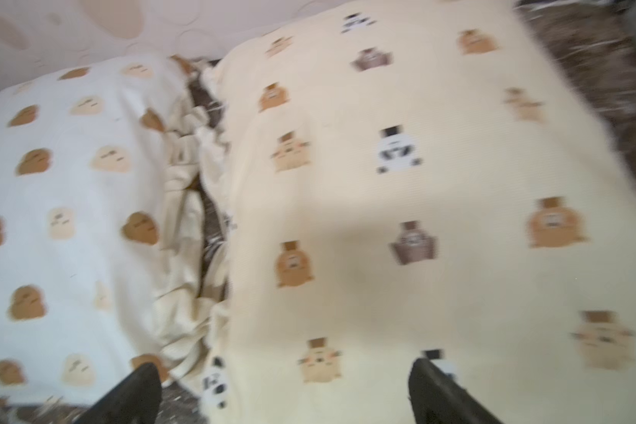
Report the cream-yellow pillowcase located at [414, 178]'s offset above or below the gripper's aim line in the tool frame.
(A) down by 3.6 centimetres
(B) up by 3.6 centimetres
B
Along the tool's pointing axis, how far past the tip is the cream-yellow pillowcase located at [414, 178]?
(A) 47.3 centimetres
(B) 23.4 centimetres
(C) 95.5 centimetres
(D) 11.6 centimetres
D
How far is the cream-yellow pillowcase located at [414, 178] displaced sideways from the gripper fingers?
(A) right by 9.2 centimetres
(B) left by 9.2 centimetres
A
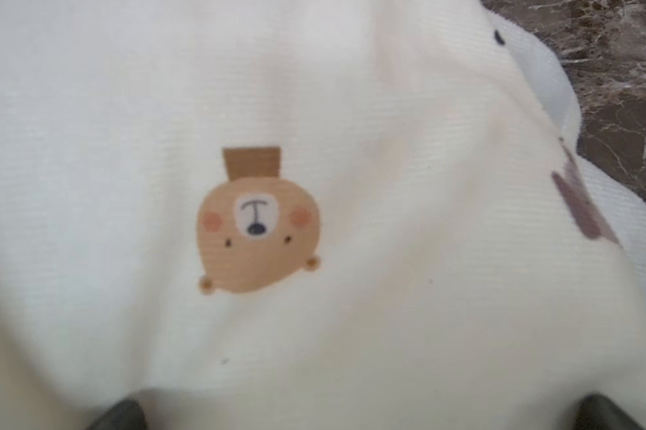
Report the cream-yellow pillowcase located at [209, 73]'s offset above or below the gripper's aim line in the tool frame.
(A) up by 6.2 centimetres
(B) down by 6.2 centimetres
A
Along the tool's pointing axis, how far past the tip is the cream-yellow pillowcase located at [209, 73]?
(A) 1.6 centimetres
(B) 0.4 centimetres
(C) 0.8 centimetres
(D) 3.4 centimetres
D
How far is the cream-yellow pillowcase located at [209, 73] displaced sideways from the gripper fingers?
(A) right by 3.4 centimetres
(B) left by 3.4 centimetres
B
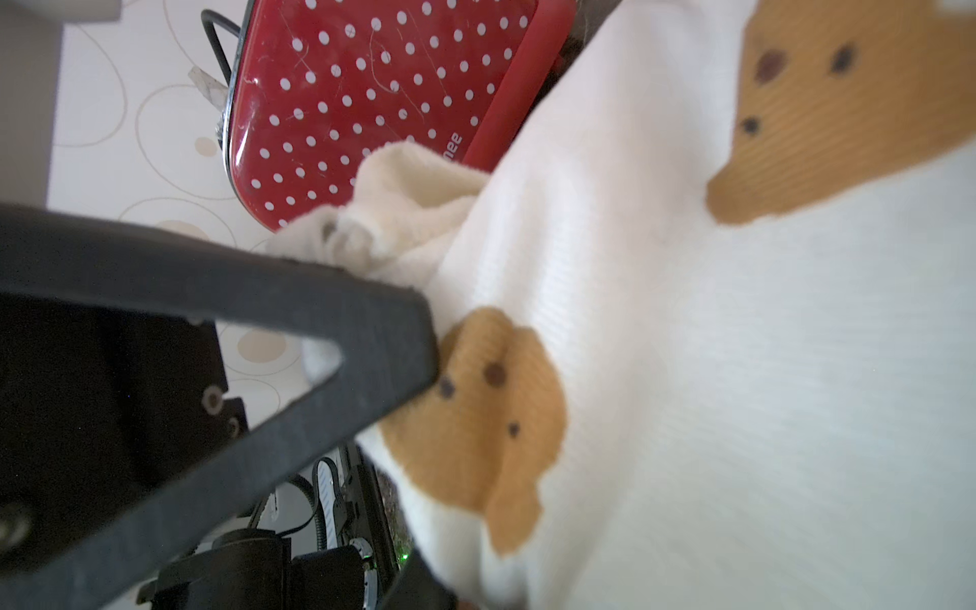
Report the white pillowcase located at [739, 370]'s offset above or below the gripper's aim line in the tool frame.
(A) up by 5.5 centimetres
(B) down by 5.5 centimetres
A
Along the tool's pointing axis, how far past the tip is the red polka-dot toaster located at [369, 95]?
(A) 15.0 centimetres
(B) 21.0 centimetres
B
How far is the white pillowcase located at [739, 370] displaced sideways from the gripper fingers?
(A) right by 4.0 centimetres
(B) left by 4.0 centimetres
A
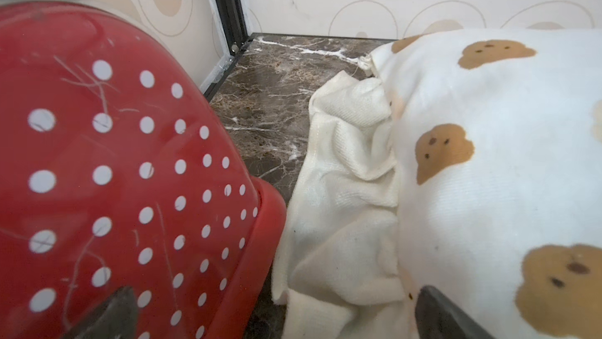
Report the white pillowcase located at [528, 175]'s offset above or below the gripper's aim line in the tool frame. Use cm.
Up by 2.0 centimetres
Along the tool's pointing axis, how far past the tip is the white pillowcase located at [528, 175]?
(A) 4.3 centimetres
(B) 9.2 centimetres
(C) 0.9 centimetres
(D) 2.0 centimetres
A
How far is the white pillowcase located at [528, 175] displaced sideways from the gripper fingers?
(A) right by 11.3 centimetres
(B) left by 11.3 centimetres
A
